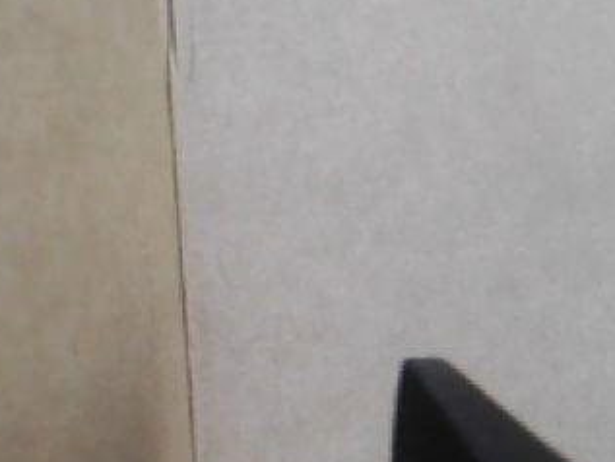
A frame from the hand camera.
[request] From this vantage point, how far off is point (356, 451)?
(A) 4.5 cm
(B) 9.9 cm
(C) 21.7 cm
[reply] (C)
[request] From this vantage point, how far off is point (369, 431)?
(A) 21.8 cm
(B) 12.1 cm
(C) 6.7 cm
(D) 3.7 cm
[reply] (A)
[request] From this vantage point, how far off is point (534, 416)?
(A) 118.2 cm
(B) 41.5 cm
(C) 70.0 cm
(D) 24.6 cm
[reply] (D)
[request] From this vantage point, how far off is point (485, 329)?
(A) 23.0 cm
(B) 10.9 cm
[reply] (A)
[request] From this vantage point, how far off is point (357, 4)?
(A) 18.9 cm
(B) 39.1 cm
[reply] (A)
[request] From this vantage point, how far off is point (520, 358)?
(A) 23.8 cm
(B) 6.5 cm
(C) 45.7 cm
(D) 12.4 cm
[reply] (A)
